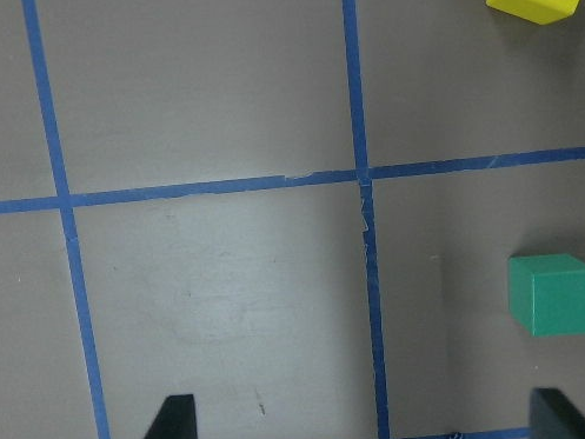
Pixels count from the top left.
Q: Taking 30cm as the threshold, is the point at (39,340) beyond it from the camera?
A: yes
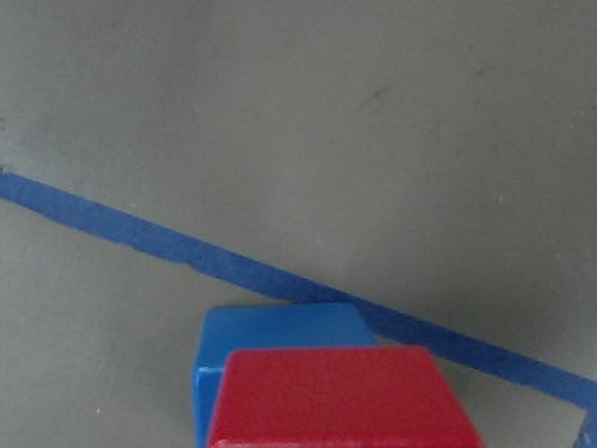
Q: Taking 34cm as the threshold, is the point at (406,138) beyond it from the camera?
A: no
